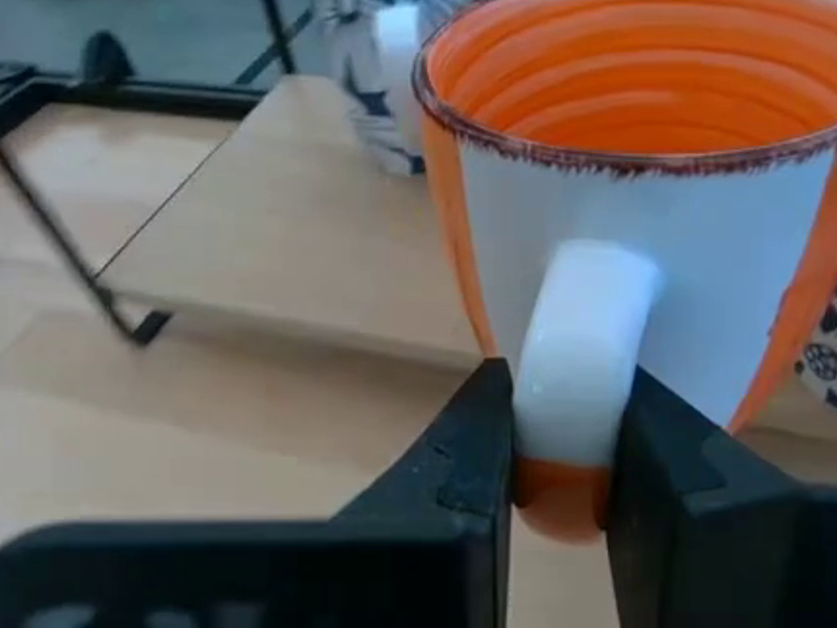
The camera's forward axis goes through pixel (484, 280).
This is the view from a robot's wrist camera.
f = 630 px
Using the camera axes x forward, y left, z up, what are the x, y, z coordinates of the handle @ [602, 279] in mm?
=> [95, -18, 0]
